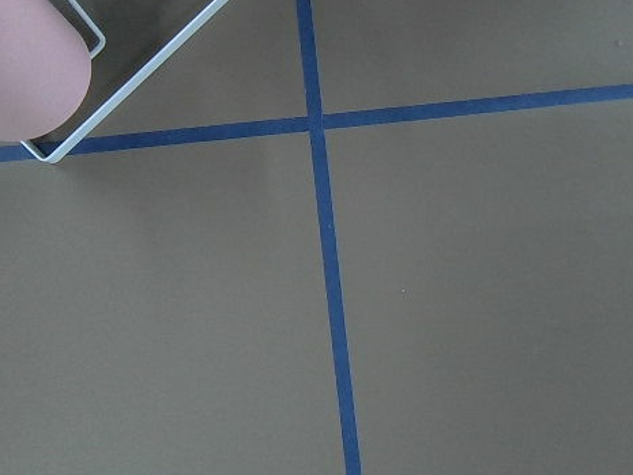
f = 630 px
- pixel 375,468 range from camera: 414 mm
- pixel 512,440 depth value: 413 mm
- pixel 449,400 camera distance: 413 mm
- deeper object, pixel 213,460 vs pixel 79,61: pixel 213,460
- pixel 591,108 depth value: 409 mm
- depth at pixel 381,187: 411 mm
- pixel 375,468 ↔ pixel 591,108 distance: 277 mm
